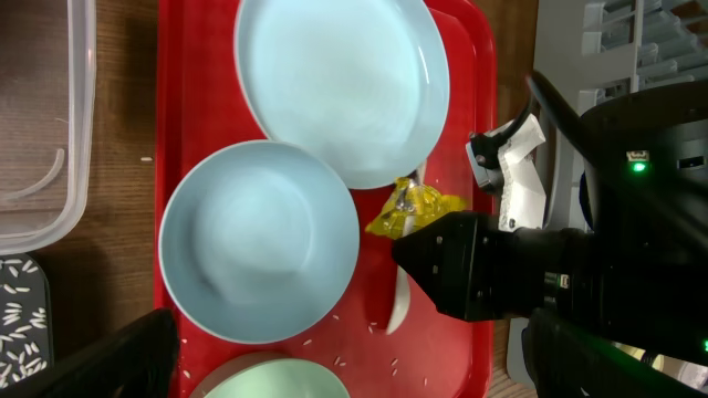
Per the wrist feed, pointing the jaws at the red tray @ <172, 111> needs a move up.
To center on the red tray @ <172, 111>, the arm must translate left.
The fingertips would draw even with the red tray @ <172, 111> after a forward move of 6.1 inches.
